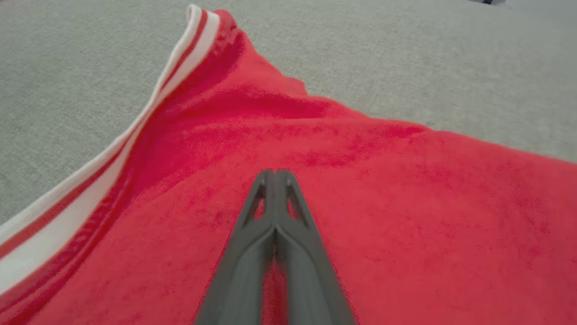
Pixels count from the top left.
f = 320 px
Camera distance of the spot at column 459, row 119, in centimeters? 16.7 centimeters.
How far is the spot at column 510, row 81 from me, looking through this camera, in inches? 7.4 inches.
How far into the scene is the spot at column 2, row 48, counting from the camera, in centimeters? 24.3 centimeters.
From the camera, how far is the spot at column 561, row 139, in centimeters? 15.7 centimeters.
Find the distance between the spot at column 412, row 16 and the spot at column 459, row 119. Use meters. 0.121 meters.
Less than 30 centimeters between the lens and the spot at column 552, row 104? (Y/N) Y.
